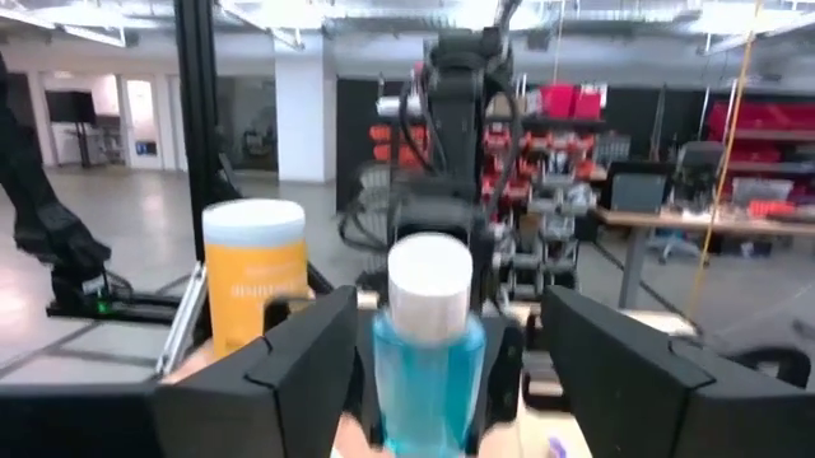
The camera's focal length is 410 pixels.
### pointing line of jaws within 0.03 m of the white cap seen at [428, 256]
Yes.

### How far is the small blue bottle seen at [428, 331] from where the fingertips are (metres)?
0.010 m.

